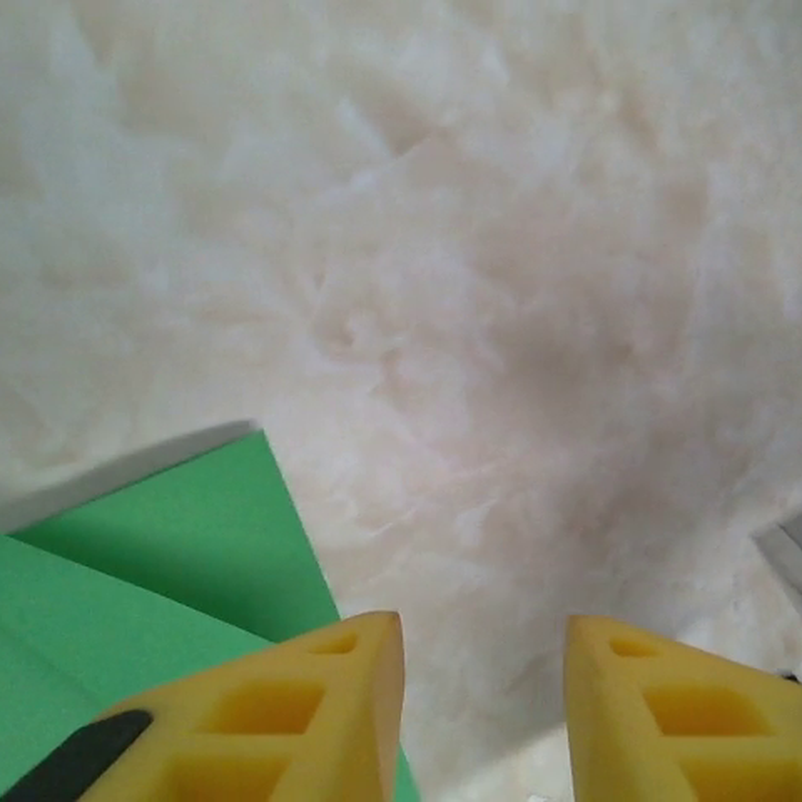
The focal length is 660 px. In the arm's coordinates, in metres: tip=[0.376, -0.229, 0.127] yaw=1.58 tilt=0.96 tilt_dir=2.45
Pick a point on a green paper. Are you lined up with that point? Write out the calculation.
Green paper: pixel (206, 533)
Spot straight below the gripper: (200, 600)
Gap right in the image ≈ -0.001 m
Gap up in the image ≈ 0.018 m
Image right, in the arm's axes = (cos(yaw), sin(yaw)) = (cos(1.58), sin(1.58)) = (-0.009, 1.000)
Image up, in the arm's axes = (-sin(yaw), cos(yaw)) = (-1.000, -0.009)
Move = gap right × image right + gap up × image up = -0.001 × (-0.009, 1.000) + 0.018 × (-1.000, -0.009) = (-0.018, -0.001) m
New position = tip + move = (0.376, -0.229) + (-0.018, -0.001) = (0.358, -0.230) m
Distance to move = √((-0.018)² + (-0.001)²) = 0.018 m
Lined up (within 0.02 m)? 0.018 < 0.02, so yes
